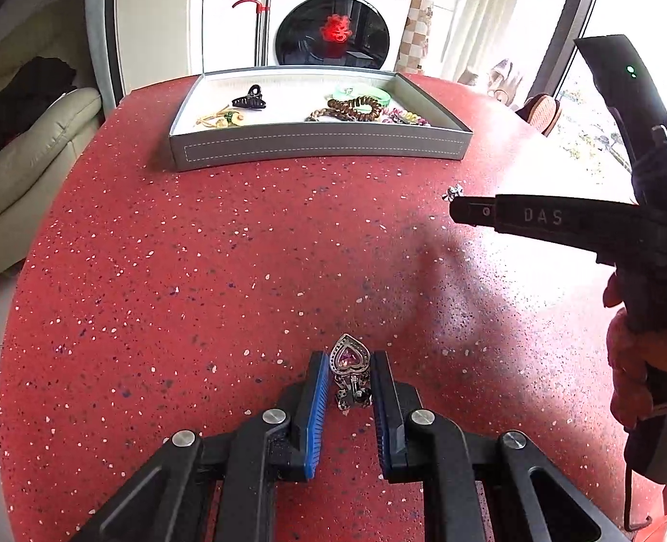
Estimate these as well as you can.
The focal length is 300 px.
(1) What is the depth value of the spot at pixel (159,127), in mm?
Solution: Somewhere near 286 millimeters.
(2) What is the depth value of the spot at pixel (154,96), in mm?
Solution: Somewhere near 357 millimeters.
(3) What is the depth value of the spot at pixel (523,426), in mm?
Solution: Somewhere near 128 millimeters.
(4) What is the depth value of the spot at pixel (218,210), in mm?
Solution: Somewhere near 203 millimeters.
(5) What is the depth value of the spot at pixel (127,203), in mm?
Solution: Somewhere near 203 millimeters.
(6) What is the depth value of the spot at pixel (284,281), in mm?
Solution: Somewhere near 172 millimeters.
